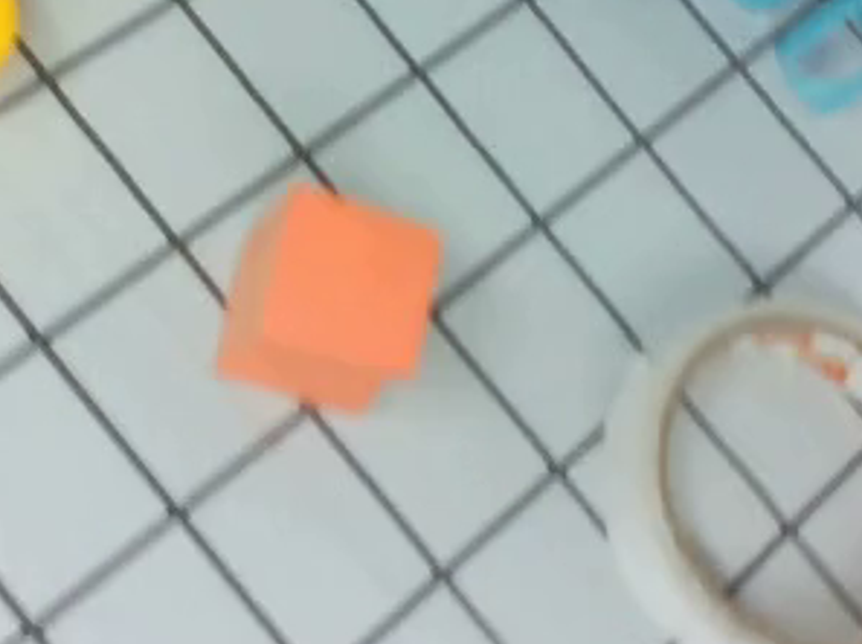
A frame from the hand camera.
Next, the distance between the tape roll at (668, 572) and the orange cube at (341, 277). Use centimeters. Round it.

10 cm

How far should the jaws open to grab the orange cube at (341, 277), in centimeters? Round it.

4 cm

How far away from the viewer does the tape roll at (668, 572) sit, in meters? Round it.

0.40 m

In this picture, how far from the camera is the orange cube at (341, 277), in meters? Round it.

0.37 m

